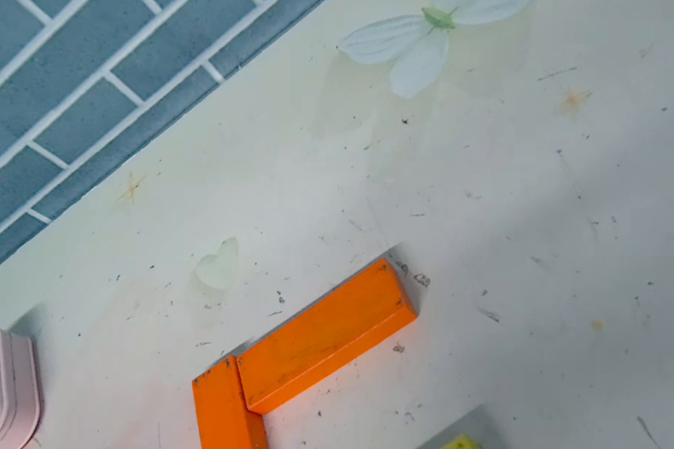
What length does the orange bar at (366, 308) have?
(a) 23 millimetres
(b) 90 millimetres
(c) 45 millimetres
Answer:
b
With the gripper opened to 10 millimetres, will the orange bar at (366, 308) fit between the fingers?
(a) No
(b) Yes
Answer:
a
